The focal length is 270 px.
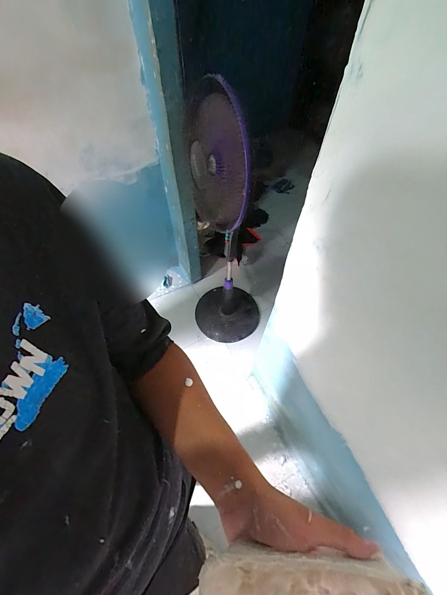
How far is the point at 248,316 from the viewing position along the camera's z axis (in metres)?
1.724

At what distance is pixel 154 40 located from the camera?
81.8cm

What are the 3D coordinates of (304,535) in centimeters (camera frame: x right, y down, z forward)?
(7.2, 21.1, 24.2)

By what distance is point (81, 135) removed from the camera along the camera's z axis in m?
1.141

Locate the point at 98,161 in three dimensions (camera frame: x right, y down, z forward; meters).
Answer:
(-0.559, -0.608, 1.218)

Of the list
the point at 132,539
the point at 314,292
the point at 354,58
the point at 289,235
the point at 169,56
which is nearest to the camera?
the point at 132,539

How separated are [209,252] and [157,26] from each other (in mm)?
1286

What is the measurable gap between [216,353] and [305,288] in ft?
3.580

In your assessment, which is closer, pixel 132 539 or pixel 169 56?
pixel 132 539

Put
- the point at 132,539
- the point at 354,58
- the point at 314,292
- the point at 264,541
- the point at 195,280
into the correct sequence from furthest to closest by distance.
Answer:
the point at 195,280 > the point at 314,292 > the point at 354,58 > the point at 132,539 > the point at 264,541

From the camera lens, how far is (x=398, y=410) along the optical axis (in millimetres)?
523

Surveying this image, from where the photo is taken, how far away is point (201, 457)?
0.308 metres

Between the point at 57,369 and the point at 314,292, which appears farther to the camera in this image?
the point at 314,292

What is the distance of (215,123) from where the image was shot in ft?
2.396

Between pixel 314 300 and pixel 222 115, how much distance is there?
52.2 centimetres

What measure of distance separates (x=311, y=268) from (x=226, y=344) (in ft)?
3.750

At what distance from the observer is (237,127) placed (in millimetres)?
684

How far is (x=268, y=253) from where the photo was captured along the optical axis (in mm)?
1938

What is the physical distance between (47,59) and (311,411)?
1.531 meters

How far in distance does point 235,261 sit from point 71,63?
126.8cm

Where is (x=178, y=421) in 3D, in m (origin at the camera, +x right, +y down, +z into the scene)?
(-0.054, 0.149, 0.329)

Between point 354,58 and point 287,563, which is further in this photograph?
point 354,58

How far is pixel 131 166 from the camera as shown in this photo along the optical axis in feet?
3.948
